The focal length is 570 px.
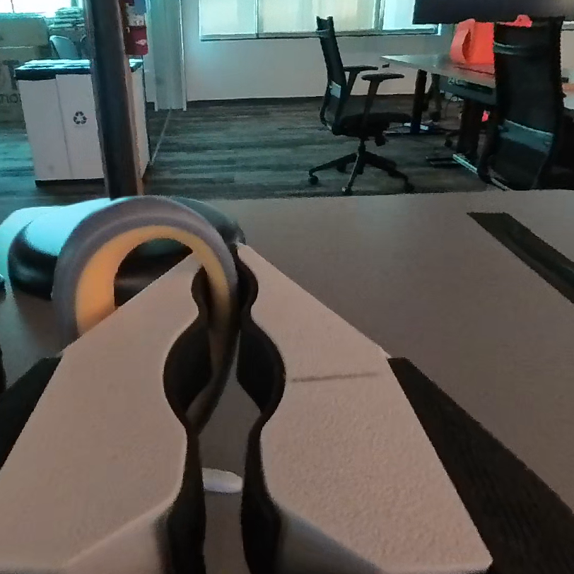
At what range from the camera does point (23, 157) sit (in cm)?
455.3

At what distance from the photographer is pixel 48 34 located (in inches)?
188.40

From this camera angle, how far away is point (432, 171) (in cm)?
428.6

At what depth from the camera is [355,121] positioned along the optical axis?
3561 millimetres

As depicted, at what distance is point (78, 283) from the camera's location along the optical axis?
0.10m

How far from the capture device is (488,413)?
0.37m

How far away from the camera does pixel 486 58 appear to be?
4195 millimetres

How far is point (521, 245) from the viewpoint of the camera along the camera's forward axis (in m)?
0.63
